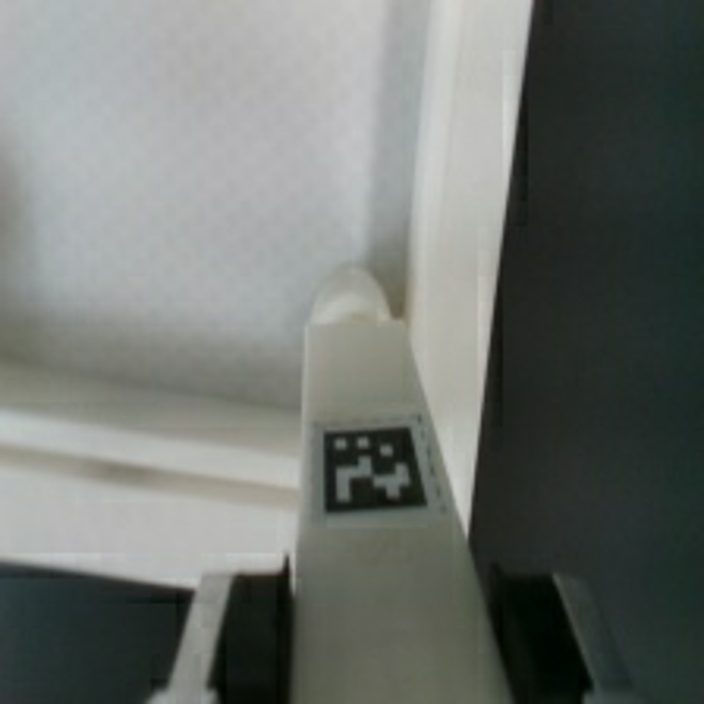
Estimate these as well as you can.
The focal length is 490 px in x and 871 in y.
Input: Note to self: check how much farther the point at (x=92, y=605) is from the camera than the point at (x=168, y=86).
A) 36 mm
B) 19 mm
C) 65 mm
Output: A) 36 mm
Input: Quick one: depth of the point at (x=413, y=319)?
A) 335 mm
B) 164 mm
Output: B) 164 mm
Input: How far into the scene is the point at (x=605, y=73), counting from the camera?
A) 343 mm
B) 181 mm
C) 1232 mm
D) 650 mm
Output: B) 181 mm
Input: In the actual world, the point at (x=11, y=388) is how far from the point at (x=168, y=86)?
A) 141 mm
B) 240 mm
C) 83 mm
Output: C) 83 mm
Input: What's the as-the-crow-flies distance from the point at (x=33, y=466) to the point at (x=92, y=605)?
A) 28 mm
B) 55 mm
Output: B) 55 mm
